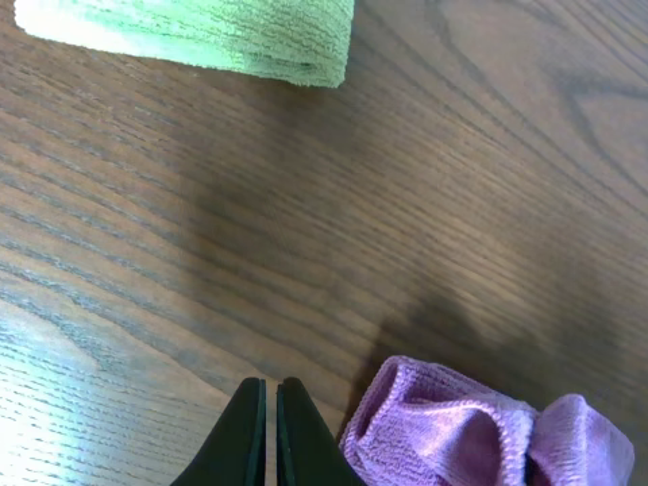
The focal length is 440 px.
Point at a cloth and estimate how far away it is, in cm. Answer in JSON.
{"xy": [278, 39], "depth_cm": 19.7}
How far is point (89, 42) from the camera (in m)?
0.191
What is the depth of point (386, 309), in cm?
23.5
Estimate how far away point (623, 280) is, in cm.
28.8
